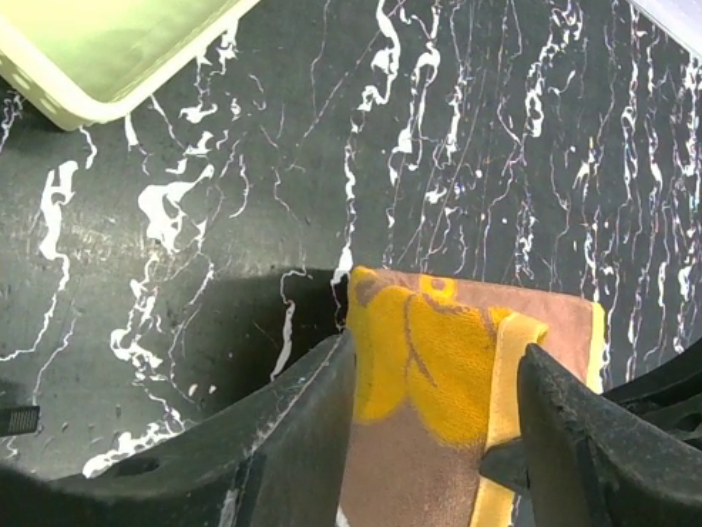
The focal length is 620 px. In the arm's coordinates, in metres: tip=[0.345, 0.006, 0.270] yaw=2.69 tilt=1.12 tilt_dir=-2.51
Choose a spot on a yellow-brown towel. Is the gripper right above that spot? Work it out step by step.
Yellow-brown towel: pixel (444, 329)
Spot straight below the gripper: (121, 313)
Offset right in the picture ~ 0.076 m
Offset up in the picture ~ -0.004 m
Picture right, in the arm's axes = (cos(yaw), sin(yaw)) = (cos(2.69), sin(2.69)) = (-0.900, 0.436)
Picture up, in the arm's axes = (-sin(yaw), cos(yaw)) = (-0.436, -0.900)
Move = offset right * picture right + offset up * picture up = 0.076 * (-0.900, 0.436) + (-0.004) * (-0.436, -0.900) = (-0.067, 0.037) m
Target = tip + move = (0.345, 0.006) + (-0.067, 0.037) = (0.278, 0.043) m
Length of the move = sqrt((-0.067)**2 + 0.037**2) = 0.077 m
Lined up (within 0.02 m)? 0.077 >= 0.02, so no
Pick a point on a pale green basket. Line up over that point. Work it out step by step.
Pale green basket: pixel (88, 0)
Spot straight below the gripper: (121, 313)
Offset right in the picture ~ -0.022 m
Offset up in the picture ~ 0.166 m
Picture right, in the arm's axes = (cos(yaw), sin(yaw)) = (cos(2.69), sin(2.69)) = (-0.900, 0.436)
Picture up, in the arm's axes = (-sin(yaw), cos(yaw)) = (-0.436, -0.900)
Move = offset right * picture right + offset up * picture up = -0.022 * (-0.900, 0.436) + 0.166 * (-0.436, -0.900) = (-0.053, -0.159) m
Target = tip + move = (0.345, 0.006) + (-0.053, -0.159) = (0.292, -0.153) m
Length of the move = sqrt((-0.053)**2 + (-0.159)**2) = 0.168 m
Lined up to begin with (within 0.02 m)? 0.168 >= 0.02, so no
